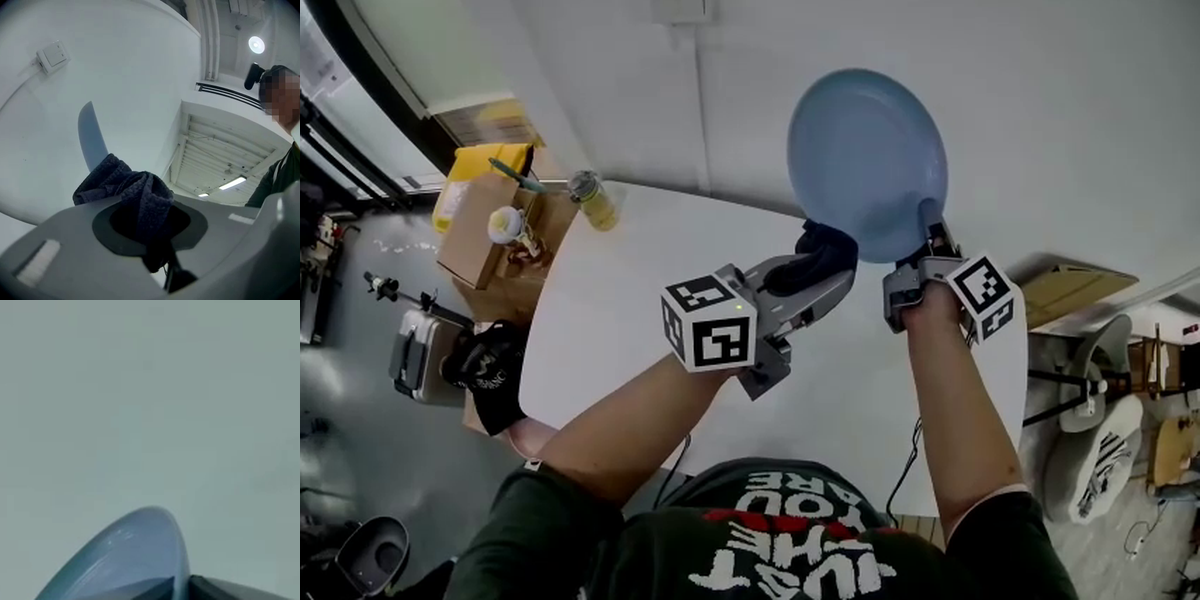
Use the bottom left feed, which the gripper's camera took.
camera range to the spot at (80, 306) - 455 mm
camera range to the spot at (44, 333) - 485 mm
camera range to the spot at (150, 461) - 345 mm
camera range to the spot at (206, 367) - 331 mm
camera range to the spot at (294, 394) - 276 mm
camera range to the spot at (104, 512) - 366 mm
